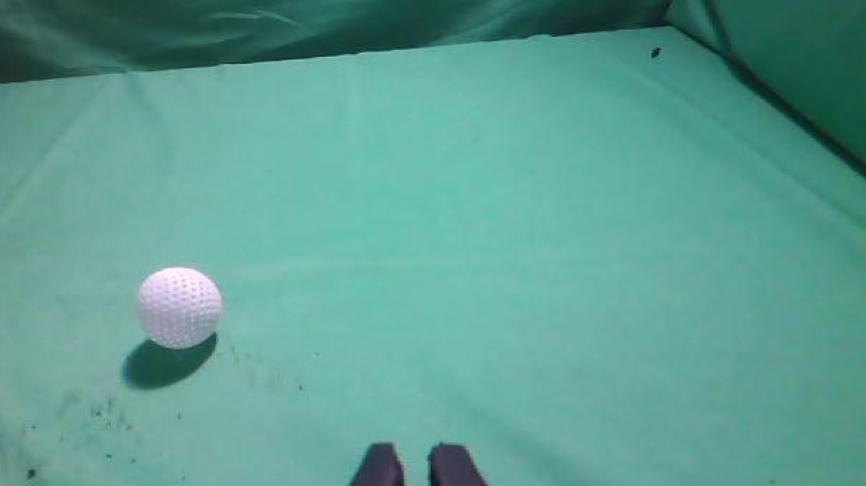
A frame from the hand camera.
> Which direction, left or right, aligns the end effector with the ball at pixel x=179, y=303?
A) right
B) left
B)
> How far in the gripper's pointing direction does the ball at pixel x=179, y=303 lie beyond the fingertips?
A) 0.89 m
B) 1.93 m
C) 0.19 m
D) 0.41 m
C)
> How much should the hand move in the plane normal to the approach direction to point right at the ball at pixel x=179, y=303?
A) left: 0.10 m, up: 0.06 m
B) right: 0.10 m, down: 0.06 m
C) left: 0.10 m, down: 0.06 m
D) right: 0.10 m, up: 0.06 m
C)
